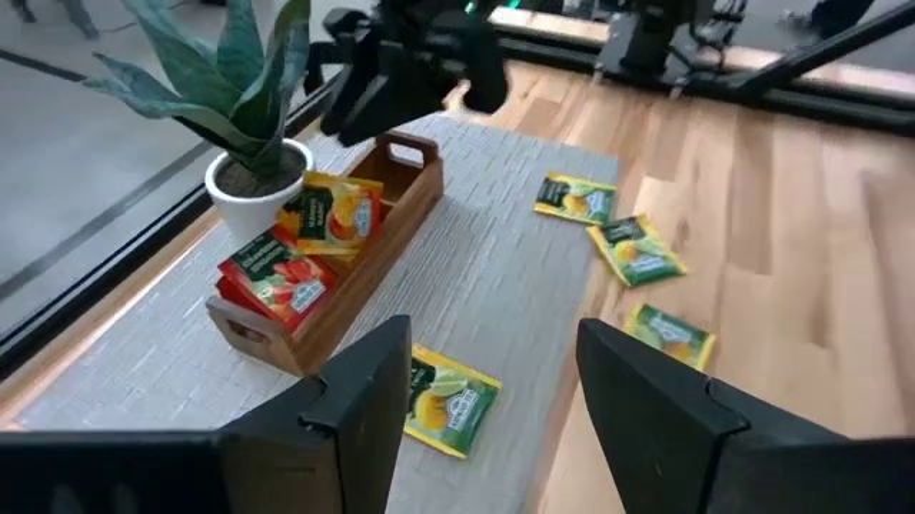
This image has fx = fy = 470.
Prompt: In a horizontally flipped copy of this photo, which side of the yellow-green tea packet near (452, 391) would the red strawberry packet near (283, 280) be on: left or right?
Response: right

Prompt: Would nudging the red strawberry packet near (283, 280) rightward in the camera's view give it more room from the yellow-green tea packet near (452, 391)?
Response: no

